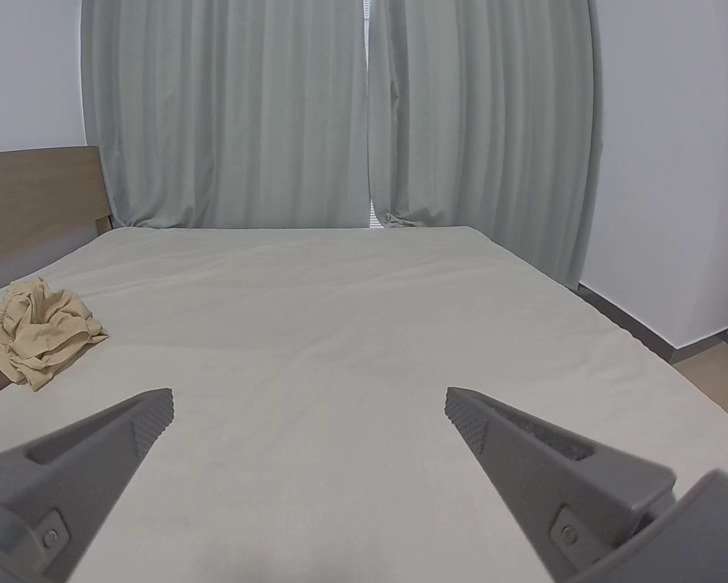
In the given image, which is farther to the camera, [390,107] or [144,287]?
[390,107]

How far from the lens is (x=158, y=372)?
1.500ft

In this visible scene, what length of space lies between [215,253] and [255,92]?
790mm

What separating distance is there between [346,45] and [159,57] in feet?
3.024

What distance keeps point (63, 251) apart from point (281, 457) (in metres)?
1.393

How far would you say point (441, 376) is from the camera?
1.729ft

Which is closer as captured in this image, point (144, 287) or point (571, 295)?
point (144, 287)

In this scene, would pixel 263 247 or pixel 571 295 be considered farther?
pixel 263 247

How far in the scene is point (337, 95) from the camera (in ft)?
3.811

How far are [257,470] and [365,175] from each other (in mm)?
1301

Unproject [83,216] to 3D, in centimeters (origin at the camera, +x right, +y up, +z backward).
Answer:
(-134.9, 32.1, -99.7)

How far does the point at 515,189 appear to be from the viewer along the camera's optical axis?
143.2 centimetres

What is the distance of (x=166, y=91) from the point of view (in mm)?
1003

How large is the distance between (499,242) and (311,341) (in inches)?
53.14

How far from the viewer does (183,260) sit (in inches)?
36.39

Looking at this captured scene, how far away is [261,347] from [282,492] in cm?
30.2

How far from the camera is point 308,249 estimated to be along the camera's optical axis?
3.672 ft

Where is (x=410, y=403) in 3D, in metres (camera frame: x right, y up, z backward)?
(0.077, -0.177, -0.467)

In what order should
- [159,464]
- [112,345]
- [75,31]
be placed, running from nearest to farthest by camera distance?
1. [159,464]
2. [112,345]
3. [75,31]

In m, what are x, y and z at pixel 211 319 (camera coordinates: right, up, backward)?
(-0.348, -0.074, -0.628)

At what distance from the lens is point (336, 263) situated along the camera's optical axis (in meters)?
1.001

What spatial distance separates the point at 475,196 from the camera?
1.481 metres

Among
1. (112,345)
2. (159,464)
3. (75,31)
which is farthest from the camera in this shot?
(75,31)
